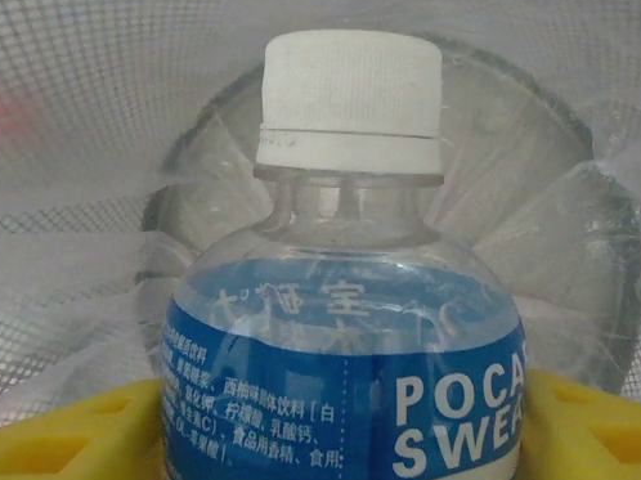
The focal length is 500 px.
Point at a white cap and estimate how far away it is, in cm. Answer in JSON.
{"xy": [352, 98], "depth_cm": 7.6}
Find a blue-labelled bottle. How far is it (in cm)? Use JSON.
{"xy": [344, 346], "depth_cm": 6.2}
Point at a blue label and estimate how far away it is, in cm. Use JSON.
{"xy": [281, 433], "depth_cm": 6.2}
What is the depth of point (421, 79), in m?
0.080
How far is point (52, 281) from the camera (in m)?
0.166
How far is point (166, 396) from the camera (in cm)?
7.5
